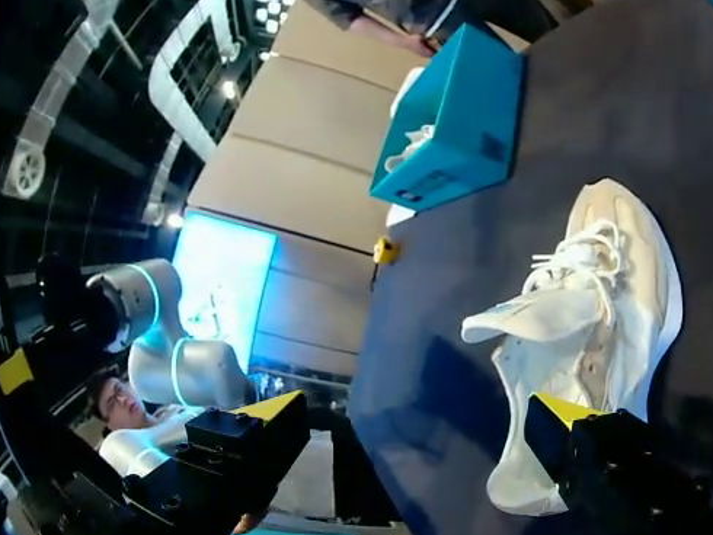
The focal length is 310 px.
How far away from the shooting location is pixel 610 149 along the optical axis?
234mm

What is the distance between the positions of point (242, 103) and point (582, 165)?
244.8cm

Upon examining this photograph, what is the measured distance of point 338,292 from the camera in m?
2.124

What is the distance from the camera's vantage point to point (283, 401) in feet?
0.320

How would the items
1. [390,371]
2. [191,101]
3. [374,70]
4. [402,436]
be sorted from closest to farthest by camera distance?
[402,436] → [390,371] → [374,70] → [191,101]

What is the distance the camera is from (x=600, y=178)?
24.7cm

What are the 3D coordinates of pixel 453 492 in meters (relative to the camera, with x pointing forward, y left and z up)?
(0.339, -0.124, -0.325)

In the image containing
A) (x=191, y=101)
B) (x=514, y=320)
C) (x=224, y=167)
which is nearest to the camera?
(x=514, y=320)

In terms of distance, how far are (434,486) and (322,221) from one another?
1861mm

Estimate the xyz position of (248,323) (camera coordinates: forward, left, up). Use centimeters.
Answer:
(179.4, 68.0, -33.0)

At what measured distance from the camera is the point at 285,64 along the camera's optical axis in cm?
210.2

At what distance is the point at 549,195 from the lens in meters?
0.326

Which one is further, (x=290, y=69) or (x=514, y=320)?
(x=290, y=69)

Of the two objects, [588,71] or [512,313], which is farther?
[588,71]

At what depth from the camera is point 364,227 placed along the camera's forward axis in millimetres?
2154

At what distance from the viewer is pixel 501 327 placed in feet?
0.450

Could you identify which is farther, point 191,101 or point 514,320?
point 191,101

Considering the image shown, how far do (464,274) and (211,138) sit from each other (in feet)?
21.301

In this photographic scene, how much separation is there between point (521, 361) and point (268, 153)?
224.2cm

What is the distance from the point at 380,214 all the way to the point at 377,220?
2.00 inches

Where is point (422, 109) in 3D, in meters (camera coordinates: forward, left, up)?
(0.751, -0.163, 0.438)

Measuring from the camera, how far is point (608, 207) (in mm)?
179

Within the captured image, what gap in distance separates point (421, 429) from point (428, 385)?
8.3cm
